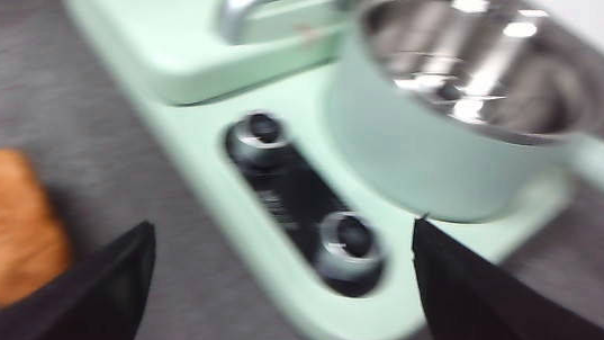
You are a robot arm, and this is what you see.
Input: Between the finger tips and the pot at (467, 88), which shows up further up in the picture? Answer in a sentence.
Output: The pot at (467, 88) is further up in the picture.
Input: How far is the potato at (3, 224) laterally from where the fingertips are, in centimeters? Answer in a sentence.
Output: The left-right offset of the potato at (3, 224) with respect to the end effector is 15.0 cm to the left.
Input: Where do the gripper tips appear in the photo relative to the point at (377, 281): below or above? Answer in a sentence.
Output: In the photo, the gripper tips are above the point at (377, 281).
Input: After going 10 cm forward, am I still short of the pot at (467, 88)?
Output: yes
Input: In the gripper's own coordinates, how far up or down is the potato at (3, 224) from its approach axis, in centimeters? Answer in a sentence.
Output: The up/down offset of the potato at (3, 224) from the tool axis, in the end effector's frame, is 8.1 cm down.
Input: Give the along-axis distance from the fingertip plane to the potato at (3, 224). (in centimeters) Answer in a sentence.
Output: Only counting the approach direction, the potato at (3, 224) is forward of the fingertip plane by 13.0 cm.
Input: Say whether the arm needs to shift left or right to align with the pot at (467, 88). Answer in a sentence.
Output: To bring the tool in line with the pot at (467, 88), nudge it right.
